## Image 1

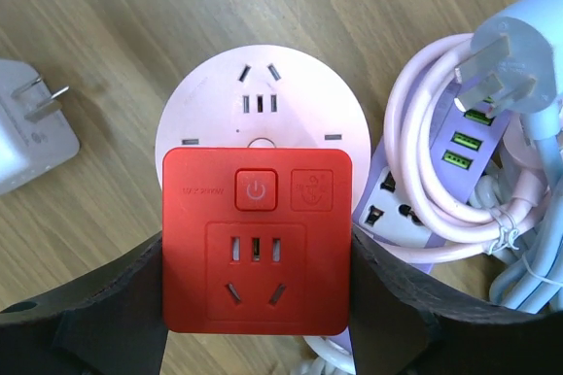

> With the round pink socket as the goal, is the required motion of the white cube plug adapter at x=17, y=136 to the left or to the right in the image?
right
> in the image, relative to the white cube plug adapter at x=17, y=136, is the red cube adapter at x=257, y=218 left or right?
right
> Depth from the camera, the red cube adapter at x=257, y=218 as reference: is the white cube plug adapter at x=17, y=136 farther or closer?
farther
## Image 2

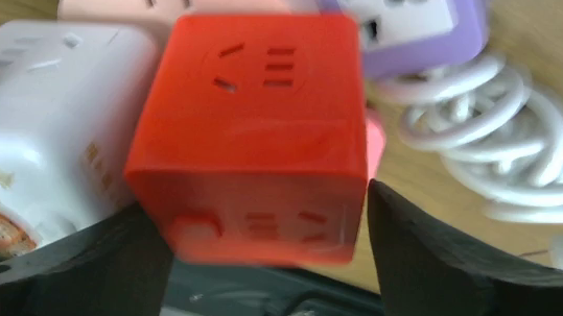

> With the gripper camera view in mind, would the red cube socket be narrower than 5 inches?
yes
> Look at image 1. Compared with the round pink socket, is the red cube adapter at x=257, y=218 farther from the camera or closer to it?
closer
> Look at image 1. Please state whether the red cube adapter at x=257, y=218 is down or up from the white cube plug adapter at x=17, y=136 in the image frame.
down
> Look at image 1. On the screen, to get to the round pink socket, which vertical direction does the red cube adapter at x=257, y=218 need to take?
up
